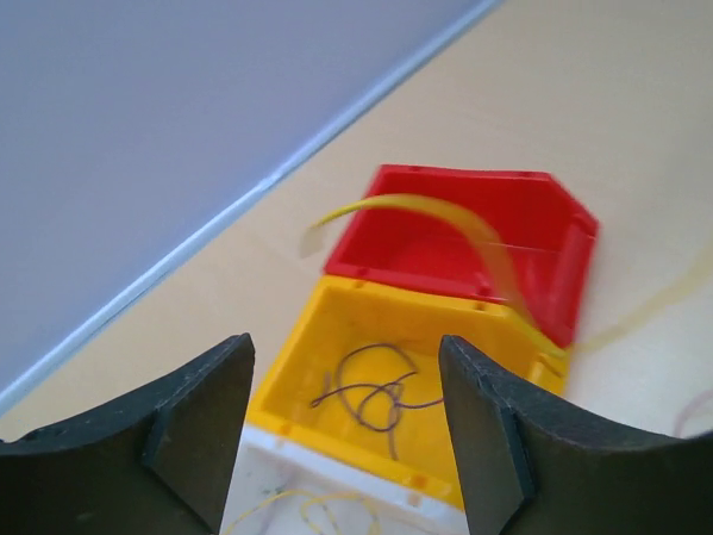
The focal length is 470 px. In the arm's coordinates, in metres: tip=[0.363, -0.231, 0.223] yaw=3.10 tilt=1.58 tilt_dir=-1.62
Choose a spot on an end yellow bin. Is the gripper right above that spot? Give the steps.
End yellow bin: pixel (351, 315)
Spot straight below the gripper: (430, 471)
Error right in the picture ≈ -0.055 m
Error up in the picture ≈ 0.136 m
Picture right, in the arm's axes = (cos(yaw), sin(yaw)) = (cos(3.10), sin(3.10)) = (-0.999, 0.042)
Picture up, in the arm's axes = (-sin(yaw), cos(yaw)) = (-0.042, -0.999)
Move = error right × picture right + error up × picture up = -0.055 × (-0.999, 0.042) + 0.136 × (-0.042, -0.999) = (0.049, -0.138) m
Target = tip + move = (0.363, -0.231) + (0.049, -0.138) = (0.412, -0.369) m
Distance to move = √(0.049² + (-0.138)²) = 0.146 m
Lined up (within 0.02 m)? 0.146 ≥ 0.02, so no
